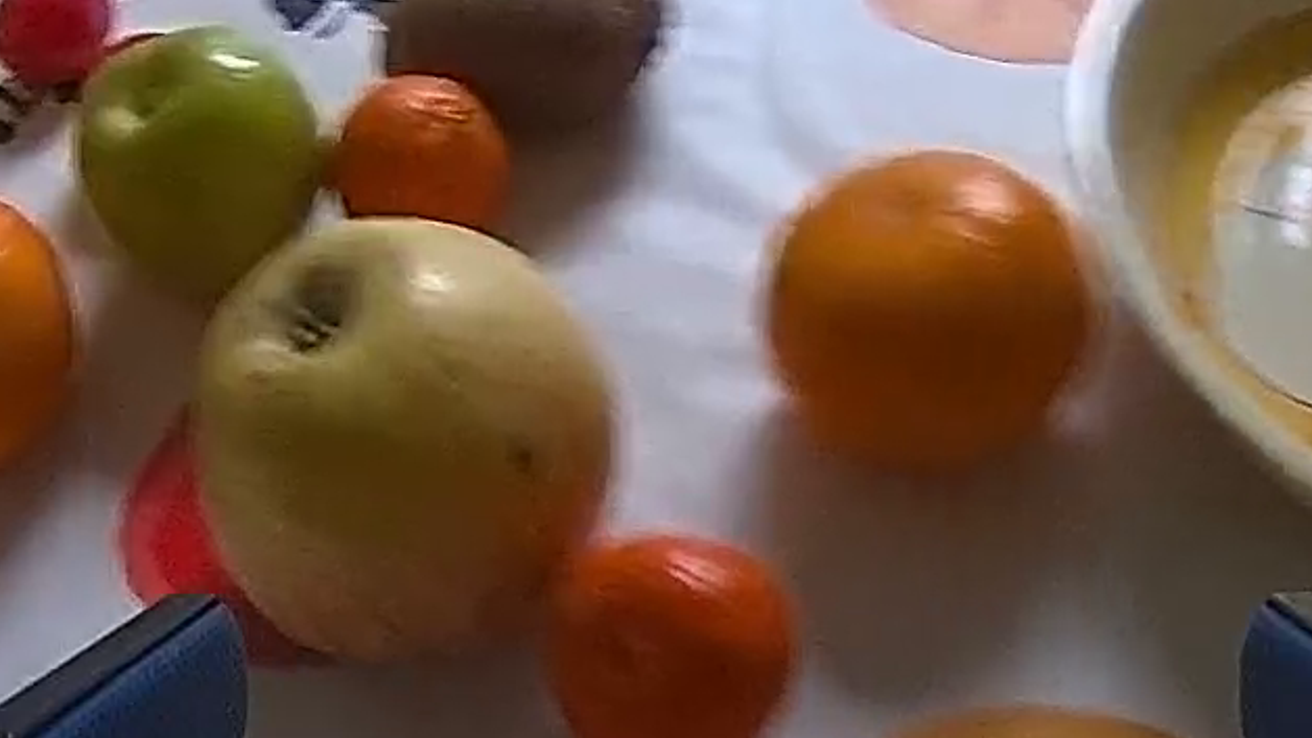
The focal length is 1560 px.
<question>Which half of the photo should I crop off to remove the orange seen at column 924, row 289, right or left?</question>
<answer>Right</answer>
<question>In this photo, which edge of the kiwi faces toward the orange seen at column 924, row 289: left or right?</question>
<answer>Right</answer>
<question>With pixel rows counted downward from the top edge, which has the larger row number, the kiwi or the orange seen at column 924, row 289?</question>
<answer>The orange</answer>
